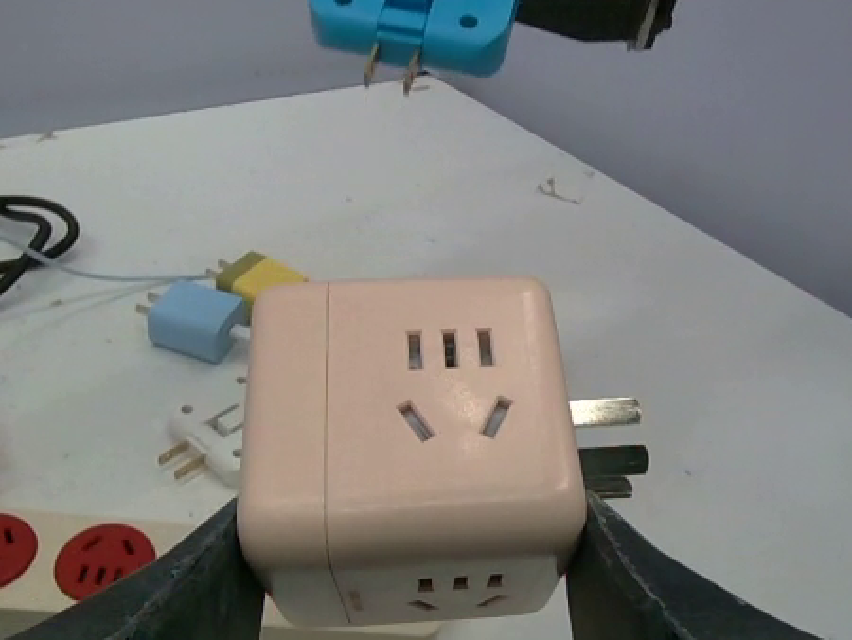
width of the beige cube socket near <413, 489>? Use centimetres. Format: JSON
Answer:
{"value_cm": 5.4}
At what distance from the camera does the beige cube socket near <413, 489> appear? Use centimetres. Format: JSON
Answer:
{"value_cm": 11.7}
